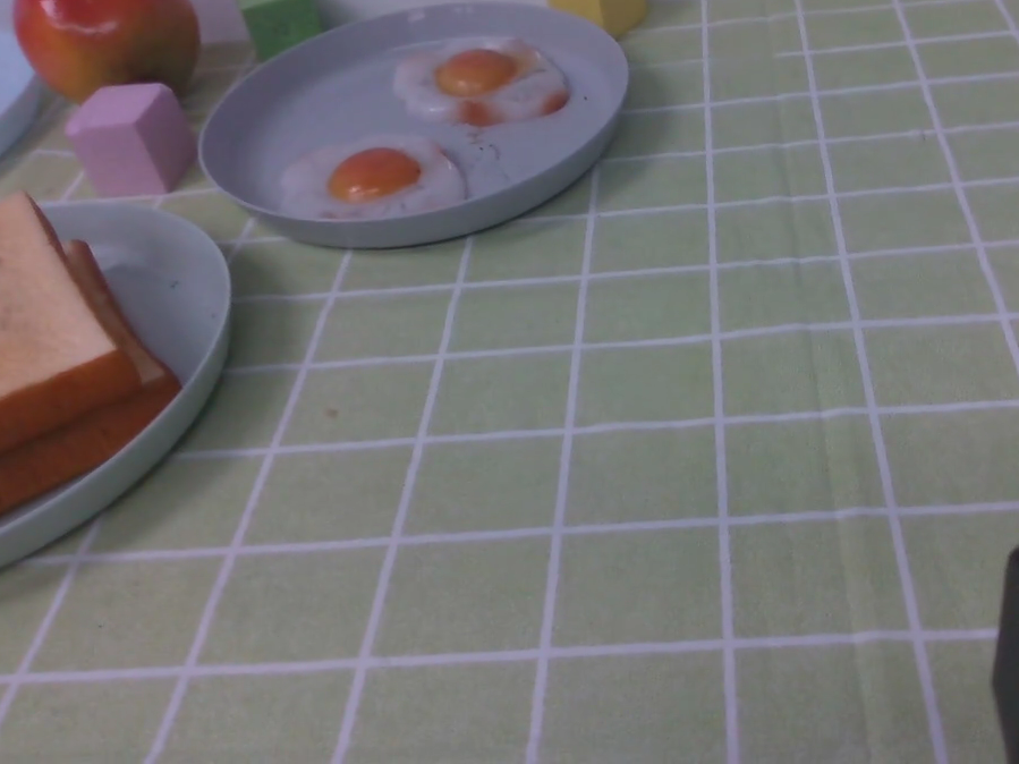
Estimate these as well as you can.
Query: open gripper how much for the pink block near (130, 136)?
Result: About 0.046 meters.
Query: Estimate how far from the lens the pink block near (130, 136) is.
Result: About 0.432 meters.
